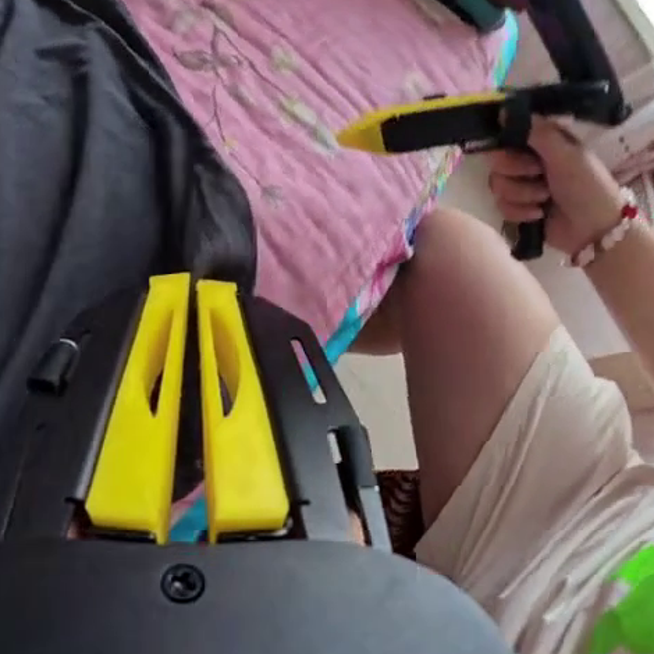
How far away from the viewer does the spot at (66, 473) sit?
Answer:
57 millimetres
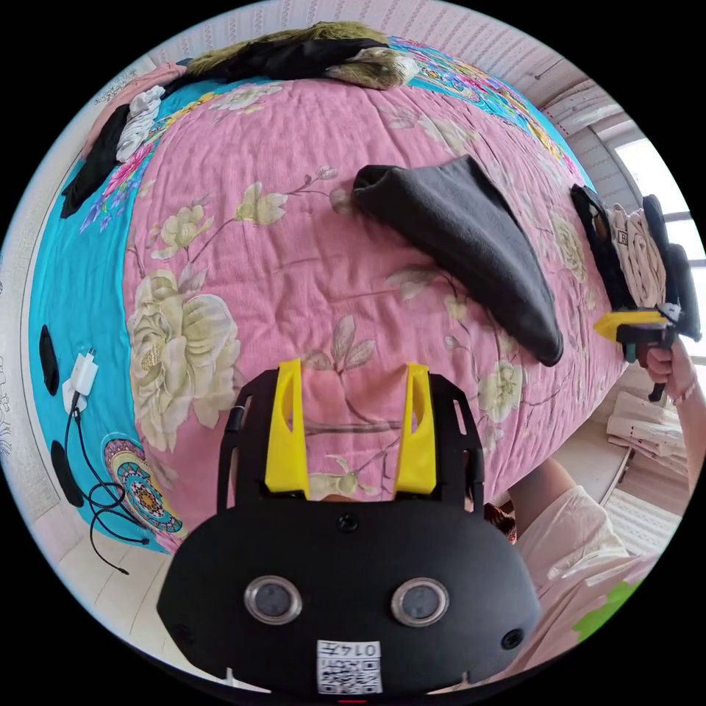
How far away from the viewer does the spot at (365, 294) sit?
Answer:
177 millimetres
